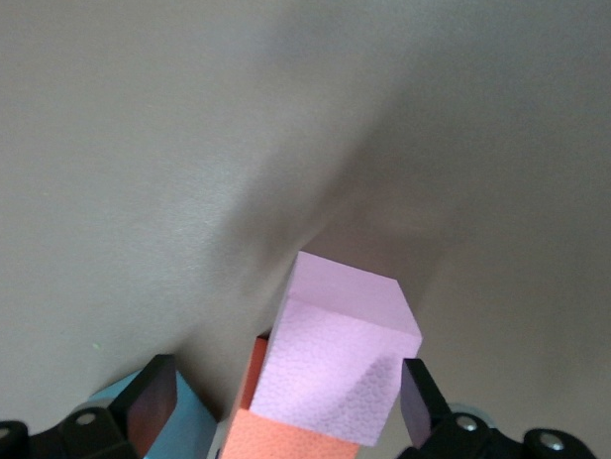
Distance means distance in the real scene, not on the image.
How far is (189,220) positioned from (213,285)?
0.040 m

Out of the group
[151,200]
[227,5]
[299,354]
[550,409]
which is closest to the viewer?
[299,354]

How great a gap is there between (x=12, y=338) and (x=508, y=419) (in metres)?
0.317

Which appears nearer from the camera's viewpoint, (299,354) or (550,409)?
(299,354)

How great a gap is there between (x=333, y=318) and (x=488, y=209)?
113 mm

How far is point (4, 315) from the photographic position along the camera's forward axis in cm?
23.3

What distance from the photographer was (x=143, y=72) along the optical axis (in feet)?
0.645

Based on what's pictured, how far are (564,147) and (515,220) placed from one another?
4.5 cm

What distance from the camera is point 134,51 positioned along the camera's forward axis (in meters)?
0.194

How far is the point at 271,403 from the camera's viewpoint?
169mm

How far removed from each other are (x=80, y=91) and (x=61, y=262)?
0.097 meters

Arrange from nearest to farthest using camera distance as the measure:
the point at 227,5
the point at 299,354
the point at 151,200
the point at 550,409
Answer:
the point at 299,354
the point at 227,5
the point at 151,200
the point at 550,409

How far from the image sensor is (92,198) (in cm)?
21.4

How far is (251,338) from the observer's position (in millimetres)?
233

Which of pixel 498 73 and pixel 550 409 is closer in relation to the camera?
pixel 498 73

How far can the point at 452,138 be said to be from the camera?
0.200m

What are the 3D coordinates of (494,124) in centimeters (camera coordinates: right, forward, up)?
(9.9, 19.8, 5.5)

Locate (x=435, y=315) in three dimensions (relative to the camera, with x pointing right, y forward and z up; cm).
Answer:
(7.7, 22.6, -5.1)

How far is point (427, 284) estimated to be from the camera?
22.1 cm

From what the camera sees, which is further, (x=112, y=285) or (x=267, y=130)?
(x=112, y=285)

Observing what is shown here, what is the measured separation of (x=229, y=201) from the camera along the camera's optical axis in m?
0.212

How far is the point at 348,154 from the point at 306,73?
46mm

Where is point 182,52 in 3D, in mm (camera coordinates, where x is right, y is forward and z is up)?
(-62, 194, 89)
